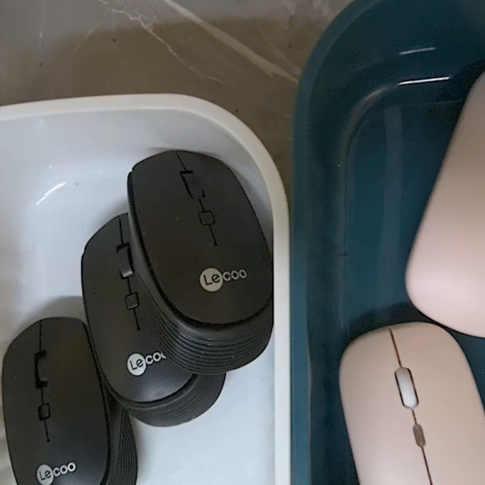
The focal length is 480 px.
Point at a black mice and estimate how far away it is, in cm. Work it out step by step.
Location: (69, 434)
Endpoints: (6, 435), (123, 411)
Size in pixels = sqrt((123 - 6)^2 + (435 - 411)^2) = 119 px
Actual size ≈ 5.9 cm
Depth = focal length * actual size / size in pixels = 480 * 5.9 / 119 = 23.8 cm
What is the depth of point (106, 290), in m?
0.231
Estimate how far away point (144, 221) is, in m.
0.204
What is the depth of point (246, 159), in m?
0.191
